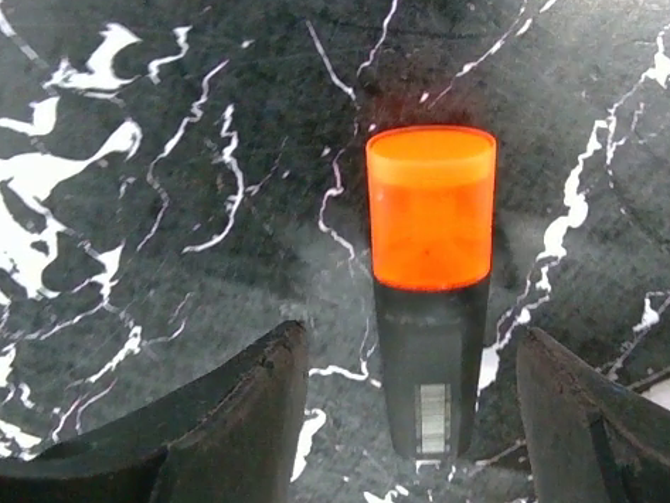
The estimated depth of the surface at (442,456) from the camera is 180 millimeters.
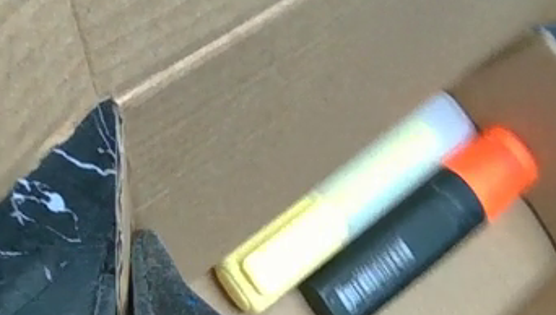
The estimated depth of the surface at (506,297) from the camera is 291 millimeters.
